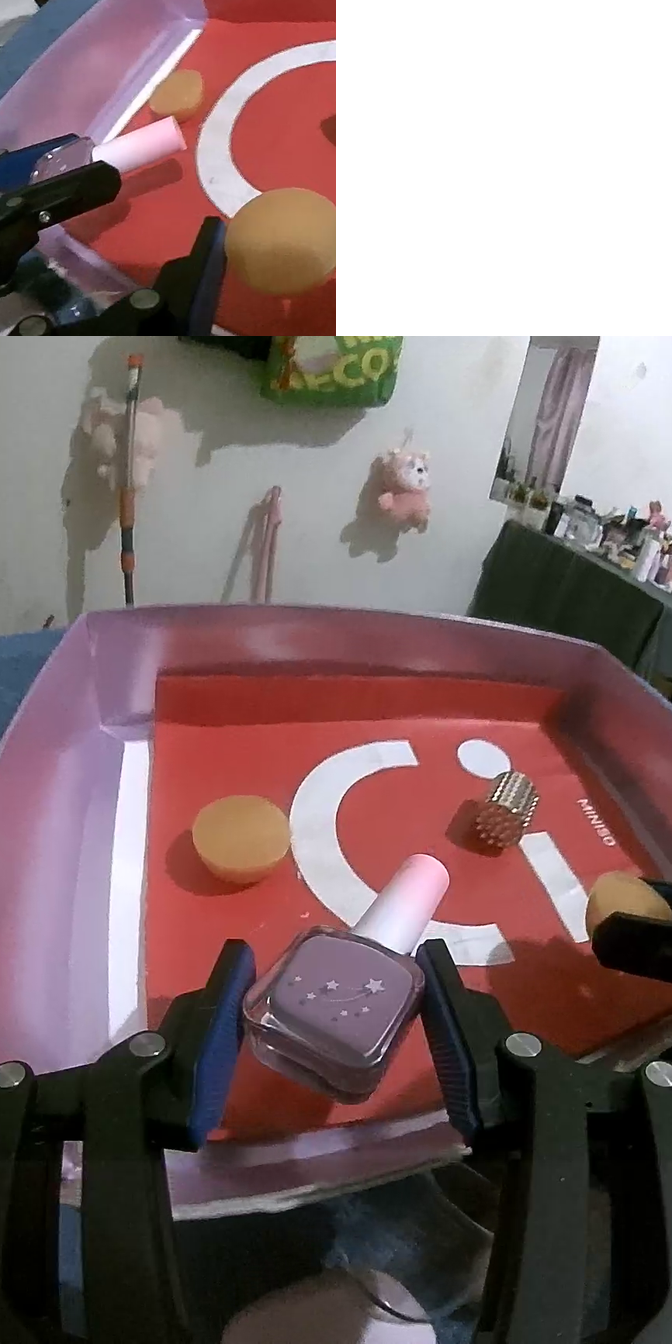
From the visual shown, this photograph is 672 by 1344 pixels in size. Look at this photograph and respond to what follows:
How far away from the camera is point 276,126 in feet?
0.68

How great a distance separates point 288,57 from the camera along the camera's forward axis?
0.23 m

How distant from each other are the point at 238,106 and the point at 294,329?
138mm

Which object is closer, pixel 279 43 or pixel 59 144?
pixel 59 144

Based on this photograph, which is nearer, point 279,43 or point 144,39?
point 279,43

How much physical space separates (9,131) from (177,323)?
0.679 feet

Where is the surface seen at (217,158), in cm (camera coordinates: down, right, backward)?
(-0.5, 2.7, -21.3)

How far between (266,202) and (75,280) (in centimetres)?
9.2

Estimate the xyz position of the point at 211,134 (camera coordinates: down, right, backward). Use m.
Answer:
(-0.019, 0.026, -0.227)

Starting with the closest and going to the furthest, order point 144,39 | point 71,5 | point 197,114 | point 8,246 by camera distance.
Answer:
point 8,246
point 197,114
point 144,39
point 71,5

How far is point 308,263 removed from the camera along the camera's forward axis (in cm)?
10.3

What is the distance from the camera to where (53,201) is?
0.15 meters

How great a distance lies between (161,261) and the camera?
0.622 ft

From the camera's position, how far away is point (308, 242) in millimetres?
106

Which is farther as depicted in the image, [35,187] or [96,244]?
[96,244]

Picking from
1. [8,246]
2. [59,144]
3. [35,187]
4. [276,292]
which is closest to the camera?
[276,292]

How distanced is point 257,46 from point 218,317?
0.602 ft

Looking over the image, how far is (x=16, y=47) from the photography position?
0.56 meters

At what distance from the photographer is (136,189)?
9.01 inches

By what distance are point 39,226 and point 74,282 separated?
0.097 feet

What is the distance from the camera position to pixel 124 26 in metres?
0.29

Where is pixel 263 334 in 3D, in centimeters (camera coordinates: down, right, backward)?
(6.7, 3.4, -14.2)
